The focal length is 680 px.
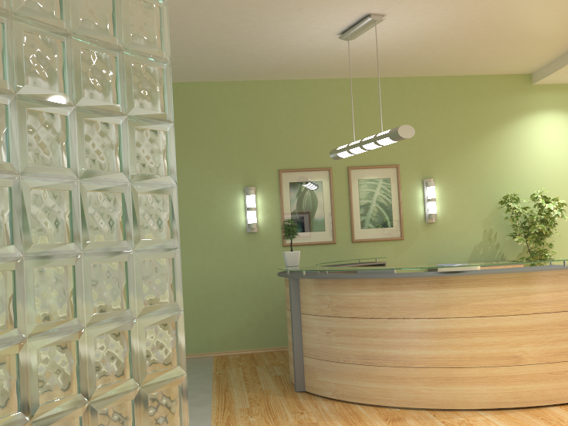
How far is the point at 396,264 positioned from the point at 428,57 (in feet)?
8.78

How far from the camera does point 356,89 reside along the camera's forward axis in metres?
9.02

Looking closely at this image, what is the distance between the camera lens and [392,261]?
353 inches

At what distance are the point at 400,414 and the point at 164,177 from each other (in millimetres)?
3795

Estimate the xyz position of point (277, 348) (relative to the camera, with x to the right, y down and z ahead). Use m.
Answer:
(-0.08, 1.73, 8.75)

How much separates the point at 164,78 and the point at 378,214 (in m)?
6.98

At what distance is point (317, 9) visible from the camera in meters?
6.27

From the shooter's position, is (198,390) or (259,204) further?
(259,204)

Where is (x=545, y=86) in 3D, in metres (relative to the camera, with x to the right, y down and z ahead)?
(3.59, -1.73, 9.28)

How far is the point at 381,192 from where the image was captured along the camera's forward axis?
29.5 feet

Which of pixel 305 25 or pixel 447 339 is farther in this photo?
pixel 305 25

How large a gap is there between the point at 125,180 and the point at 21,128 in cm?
38

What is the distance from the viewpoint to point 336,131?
8966 mm

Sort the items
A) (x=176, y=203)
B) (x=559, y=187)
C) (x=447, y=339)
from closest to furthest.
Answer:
(x=176, y=203) < (x=447, y=339) < (x=559, y=187)

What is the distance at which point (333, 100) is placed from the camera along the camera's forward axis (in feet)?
29.5

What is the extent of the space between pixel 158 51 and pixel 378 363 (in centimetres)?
397

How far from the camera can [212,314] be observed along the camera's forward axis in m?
8.70

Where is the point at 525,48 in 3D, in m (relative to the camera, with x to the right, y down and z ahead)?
(2.84, -1.93, 7.95)

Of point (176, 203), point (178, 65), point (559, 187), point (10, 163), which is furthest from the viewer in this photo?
point (559, 187)

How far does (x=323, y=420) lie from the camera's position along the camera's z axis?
208 inches

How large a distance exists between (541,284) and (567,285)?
0.75 ft

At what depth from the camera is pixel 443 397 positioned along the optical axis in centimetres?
531

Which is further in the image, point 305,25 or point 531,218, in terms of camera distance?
point 531,218
